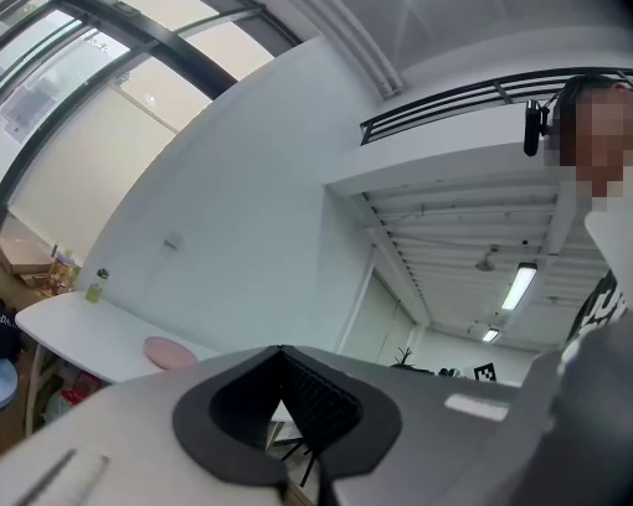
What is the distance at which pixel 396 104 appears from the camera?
2417mm

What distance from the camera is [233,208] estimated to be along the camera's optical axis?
116.6cm

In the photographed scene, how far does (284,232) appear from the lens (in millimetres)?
1469

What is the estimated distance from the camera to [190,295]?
96.6 centimetres

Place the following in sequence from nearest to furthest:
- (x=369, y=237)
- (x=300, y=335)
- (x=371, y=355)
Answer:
(x=300, y=335), (x=369, y=237), (x=371, y=355)

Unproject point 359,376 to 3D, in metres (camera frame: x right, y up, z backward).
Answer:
(0.020, -0.052, -0.071)

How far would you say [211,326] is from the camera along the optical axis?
3.448 feet

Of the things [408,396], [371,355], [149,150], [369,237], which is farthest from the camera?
[371,355]

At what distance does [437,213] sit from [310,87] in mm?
1912

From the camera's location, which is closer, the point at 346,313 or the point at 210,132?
the point at 210,132

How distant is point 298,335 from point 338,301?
59.8cm

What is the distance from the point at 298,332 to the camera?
1606 millimetres

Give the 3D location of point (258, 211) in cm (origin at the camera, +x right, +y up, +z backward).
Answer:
(-41.4, 30.7, -129.8)

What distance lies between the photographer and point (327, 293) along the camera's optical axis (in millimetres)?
1861

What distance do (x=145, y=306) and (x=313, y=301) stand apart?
4.394 feet

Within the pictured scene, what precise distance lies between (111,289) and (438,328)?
6215mm

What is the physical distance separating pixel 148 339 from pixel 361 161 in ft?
6.34

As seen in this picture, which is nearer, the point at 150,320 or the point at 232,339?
the point at 150,320

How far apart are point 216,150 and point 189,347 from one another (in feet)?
4.12

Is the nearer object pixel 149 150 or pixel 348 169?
pixel 149 150

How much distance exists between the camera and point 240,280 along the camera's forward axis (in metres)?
1.20

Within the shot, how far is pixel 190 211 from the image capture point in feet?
3.15

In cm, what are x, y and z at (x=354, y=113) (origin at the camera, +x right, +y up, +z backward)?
(57.1, 187.4, -222.4)
